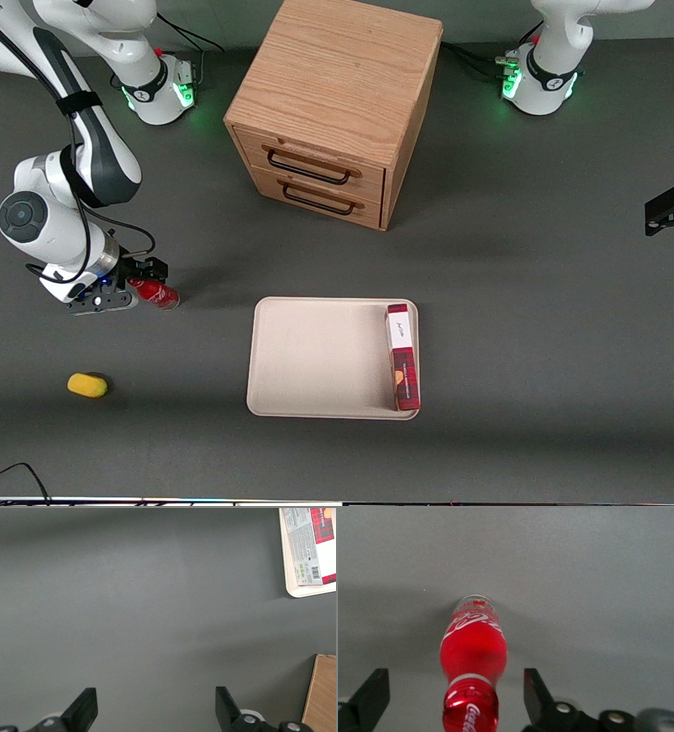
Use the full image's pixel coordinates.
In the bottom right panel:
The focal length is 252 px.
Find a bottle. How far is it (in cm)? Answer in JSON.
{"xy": [473, 656], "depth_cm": 15.3}
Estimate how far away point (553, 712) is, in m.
0.095
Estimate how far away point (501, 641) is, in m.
0.178
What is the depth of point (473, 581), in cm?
29.2
